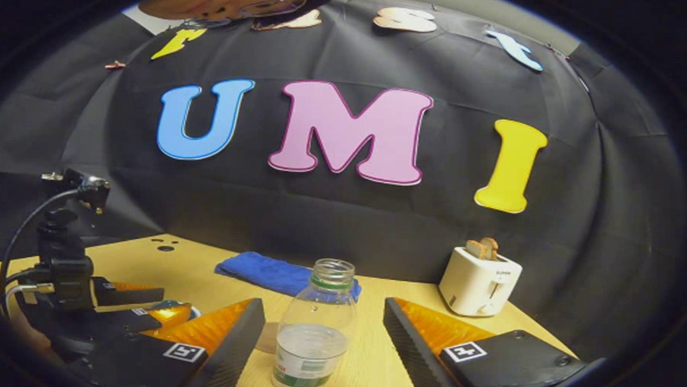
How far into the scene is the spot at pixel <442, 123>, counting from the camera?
about 0.517 m
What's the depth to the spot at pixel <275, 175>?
about 0.577 m
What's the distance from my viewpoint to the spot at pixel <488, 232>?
about 0.567 m
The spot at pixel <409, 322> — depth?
about 0.099 m
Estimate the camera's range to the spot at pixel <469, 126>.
about 0.508 m
